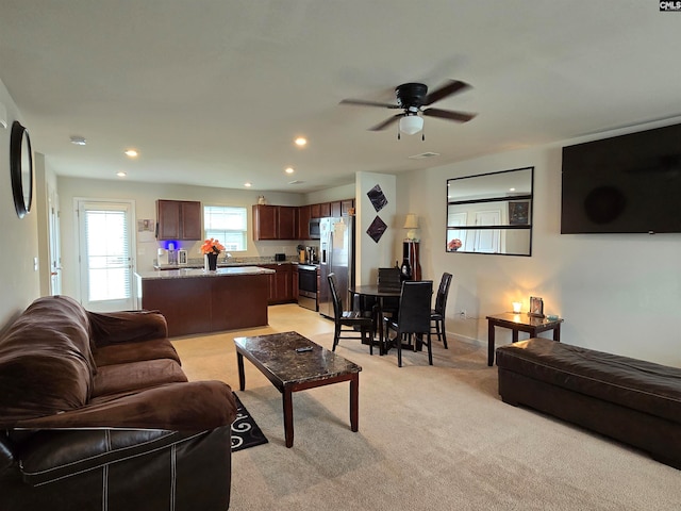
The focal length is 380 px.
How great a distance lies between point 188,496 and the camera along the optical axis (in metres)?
1.75

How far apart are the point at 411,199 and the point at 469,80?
11.7ft

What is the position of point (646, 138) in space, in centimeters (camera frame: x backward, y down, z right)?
(-342, -105, 276)

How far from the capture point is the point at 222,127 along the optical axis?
11.6 ft

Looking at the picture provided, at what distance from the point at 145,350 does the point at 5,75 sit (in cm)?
214

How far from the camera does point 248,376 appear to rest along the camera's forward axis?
3.86m

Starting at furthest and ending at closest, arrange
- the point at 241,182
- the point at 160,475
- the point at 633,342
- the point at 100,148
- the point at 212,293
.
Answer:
1. the point at 241,182
2. the point at 212,293
3. the point at 100,148
4. the point at 633,342
5. the point at 160,475

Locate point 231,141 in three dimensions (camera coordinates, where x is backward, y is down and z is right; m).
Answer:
(-4.06, -1.23, -1.17)

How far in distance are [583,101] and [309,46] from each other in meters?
2.21

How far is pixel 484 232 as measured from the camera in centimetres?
489

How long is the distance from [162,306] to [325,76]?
4.13 meters

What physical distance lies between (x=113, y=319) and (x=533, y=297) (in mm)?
4328

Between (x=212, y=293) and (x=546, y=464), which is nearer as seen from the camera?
(x=546, y=464)

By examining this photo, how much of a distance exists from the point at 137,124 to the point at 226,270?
2892 millimetres

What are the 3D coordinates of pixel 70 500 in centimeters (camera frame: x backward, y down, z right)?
(-152, 98, -108)

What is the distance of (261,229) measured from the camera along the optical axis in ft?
26.8

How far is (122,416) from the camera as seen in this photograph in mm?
1598

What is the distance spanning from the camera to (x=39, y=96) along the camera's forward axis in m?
2.80

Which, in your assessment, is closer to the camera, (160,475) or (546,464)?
(160,475)

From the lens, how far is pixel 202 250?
5.83 metres

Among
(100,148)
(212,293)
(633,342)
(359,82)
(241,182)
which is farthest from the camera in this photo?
(241,182)

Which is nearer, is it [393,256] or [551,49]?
[551,49]

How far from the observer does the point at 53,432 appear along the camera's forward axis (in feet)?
4.95
